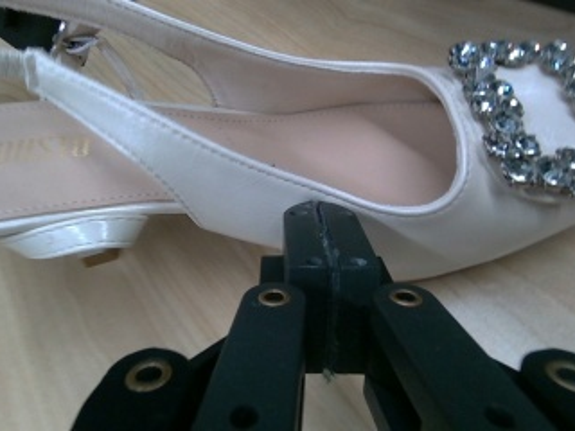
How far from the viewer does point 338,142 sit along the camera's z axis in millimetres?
135

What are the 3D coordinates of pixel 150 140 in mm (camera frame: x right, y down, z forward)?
(-31, -17, 88)

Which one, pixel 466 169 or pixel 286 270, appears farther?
pixel 466 169

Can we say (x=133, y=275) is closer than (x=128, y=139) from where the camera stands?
No

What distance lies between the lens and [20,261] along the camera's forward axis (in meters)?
0.179

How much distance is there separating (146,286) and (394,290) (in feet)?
0.371

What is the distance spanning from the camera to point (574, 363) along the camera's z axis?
2.21 inches

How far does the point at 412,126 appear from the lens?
125mm

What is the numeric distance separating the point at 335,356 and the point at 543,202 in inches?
2.77

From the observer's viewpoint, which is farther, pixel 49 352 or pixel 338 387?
pixel 49 352

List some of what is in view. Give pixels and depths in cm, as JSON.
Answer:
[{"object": "rhinestone buckle", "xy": [552, 115], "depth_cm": 10.3}]

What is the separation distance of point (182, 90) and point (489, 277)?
6.86 inches

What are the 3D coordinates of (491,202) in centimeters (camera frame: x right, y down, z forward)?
(5.4, -0.4, 10.4)

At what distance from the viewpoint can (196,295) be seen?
14.8 centimetres

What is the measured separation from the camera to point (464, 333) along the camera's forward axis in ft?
0.201

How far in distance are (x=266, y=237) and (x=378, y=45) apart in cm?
13.4

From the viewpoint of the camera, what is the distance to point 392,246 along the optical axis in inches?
3.85

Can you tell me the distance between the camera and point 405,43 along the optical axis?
18.8 cm
